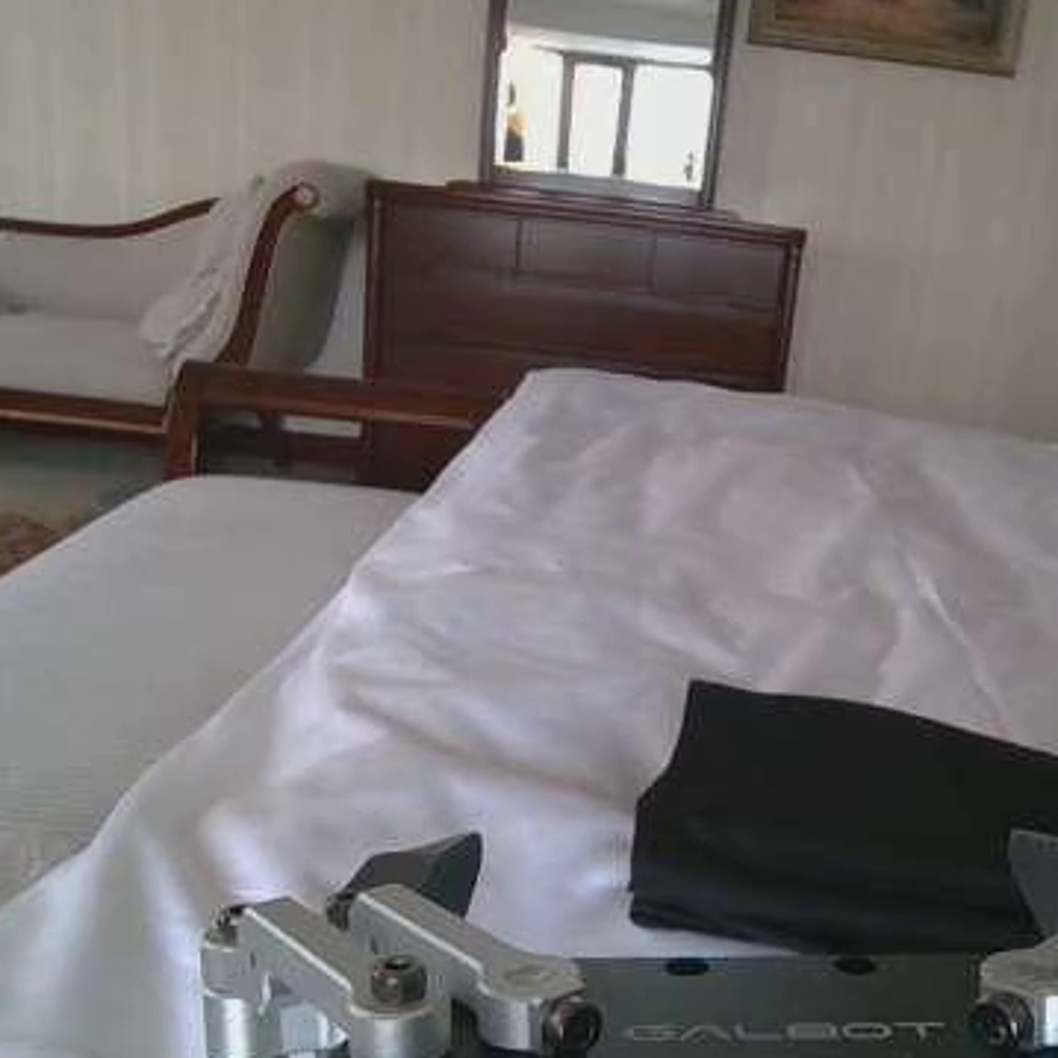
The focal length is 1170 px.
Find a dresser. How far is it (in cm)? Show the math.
Location: (493, 281)
Edge pixels: (366, 280), (790, 324)
Size in pixels = √((790 − 366)² + (324 − 280)²) = 426 px
Physical size ≈ 114.6 cm
Depth = focal length × physical size ÷ size in pixels = 1170 × 114.6 ÷ 426 = 314.7 cm
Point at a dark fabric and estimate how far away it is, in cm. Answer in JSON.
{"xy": [847, 876], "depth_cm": 43.7}
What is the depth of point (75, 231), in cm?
335.6
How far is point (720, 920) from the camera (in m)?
0.416
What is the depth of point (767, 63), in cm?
340.6
